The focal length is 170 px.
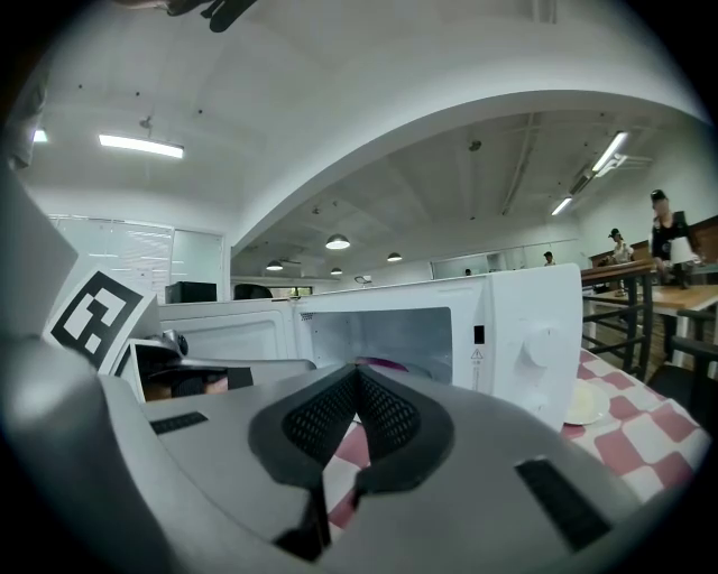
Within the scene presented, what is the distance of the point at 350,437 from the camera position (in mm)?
233

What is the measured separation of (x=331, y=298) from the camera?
0.939ft

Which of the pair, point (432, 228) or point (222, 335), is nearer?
point (222, 335)

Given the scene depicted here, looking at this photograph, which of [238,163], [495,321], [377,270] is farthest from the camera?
[377,270]

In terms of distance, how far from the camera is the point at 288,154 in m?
1.711

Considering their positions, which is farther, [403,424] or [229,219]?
[229,219]

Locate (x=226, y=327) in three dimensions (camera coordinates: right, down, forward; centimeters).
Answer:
(-21.8, 6.9, 22.8)

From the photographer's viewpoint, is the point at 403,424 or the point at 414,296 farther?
the point at 414,296

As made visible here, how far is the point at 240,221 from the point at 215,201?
0.728m

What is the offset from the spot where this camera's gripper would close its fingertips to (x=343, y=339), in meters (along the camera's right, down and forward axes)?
(-0.041, 0.105, 0.377)

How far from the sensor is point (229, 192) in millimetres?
2609

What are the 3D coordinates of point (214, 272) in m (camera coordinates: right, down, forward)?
(-2.587, -0.224, 2.465)

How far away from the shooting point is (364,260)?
5741 millimetres

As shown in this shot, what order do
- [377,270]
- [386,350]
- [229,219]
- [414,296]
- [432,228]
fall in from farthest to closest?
[377,270] → [432,228] → [229,219] → [386,350] → [414,296]

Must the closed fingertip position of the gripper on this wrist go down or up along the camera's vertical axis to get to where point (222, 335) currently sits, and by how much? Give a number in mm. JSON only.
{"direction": "down", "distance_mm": 28}

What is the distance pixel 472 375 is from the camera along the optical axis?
0.558 feet

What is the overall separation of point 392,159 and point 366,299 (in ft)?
9.787

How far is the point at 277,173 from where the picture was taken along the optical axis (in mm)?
1854

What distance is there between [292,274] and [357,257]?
7.549 ft

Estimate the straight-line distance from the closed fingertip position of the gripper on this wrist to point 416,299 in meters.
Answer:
0.136

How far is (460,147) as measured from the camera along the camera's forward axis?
1.938 meters

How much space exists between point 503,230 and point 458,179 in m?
2.461

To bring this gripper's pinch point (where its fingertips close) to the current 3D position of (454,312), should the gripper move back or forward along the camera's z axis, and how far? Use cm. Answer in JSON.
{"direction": "forward", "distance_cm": 7.9}

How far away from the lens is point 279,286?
5.226 meters

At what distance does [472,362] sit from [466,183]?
3.899 meters

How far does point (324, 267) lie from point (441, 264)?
155.95 inches

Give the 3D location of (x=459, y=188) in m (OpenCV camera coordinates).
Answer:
(2.070, -2.021, 2.953)
